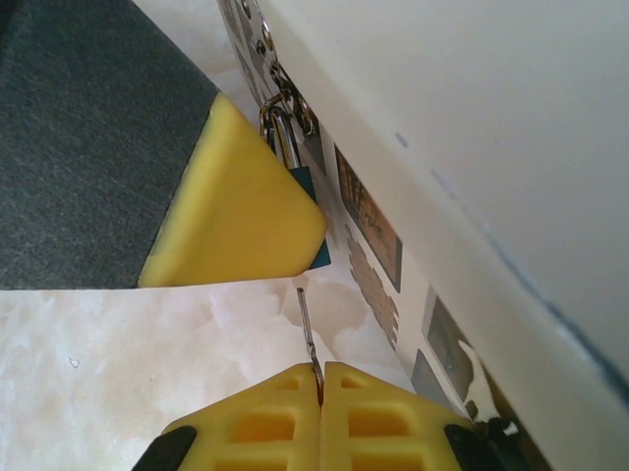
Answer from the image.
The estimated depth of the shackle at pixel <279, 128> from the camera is 10.3 centimeters.
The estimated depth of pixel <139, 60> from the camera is 6.1 centimeters.
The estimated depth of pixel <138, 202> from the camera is 6.3 centimeters.
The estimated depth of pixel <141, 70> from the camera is 6.1 centimeters.
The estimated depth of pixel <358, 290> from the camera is 16.5 centimeters.
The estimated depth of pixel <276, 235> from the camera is 8.0 centimeters.
